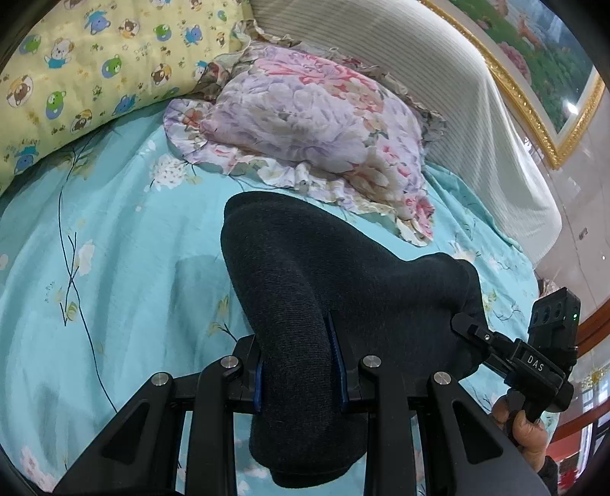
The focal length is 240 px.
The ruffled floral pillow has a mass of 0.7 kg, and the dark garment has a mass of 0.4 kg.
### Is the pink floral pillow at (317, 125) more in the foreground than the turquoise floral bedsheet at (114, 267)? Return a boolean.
false

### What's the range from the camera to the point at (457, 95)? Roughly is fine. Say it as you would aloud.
three hundred sixteen millimetres

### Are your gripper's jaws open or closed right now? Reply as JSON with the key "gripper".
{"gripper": "open"}

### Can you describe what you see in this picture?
A dark piece of clothing lies between my gripper's fingers above a bed with a turquoise floral sheet, with a yellow patterned pillow and a ruffled floral pillow behind it, a gold-framed picture at the upper right and a person's hand at the right.

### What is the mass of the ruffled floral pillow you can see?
0.7 kg

